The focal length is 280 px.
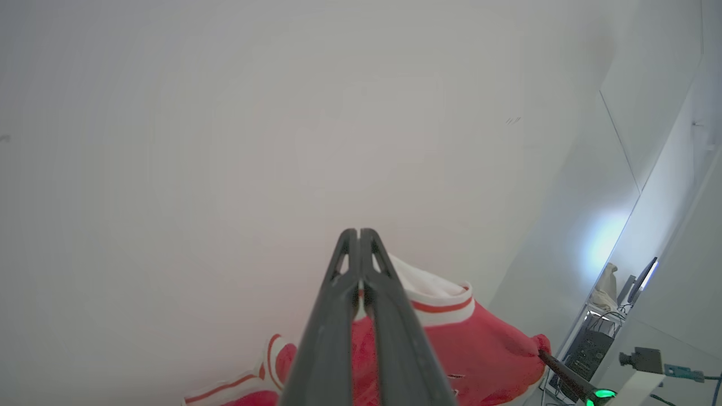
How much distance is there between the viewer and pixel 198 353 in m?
0.319

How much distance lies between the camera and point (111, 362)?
0.274m

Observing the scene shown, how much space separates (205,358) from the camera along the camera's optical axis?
12.81 inches

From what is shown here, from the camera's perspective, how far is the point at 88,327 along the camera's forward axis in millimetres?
257

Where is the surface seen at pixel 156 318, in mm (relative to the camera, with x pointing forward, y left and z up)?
(285, 218, -134)

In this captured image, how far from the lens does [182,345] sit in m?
0.307

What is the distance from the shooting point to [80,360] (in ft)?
0.851

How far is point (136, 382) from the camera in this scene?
0.291 m

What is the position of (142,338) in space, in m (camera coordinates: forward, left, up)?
(0.284, 0.234, -0.155)

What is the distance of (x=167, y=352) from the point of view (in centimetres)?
30.1

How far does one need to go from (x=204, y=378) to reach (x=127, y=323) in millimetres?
122

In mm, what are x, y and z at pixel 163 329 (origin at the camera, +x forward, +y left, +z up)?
(293, 215, -149)

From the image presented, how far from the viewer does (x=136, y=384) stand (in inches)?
11.51
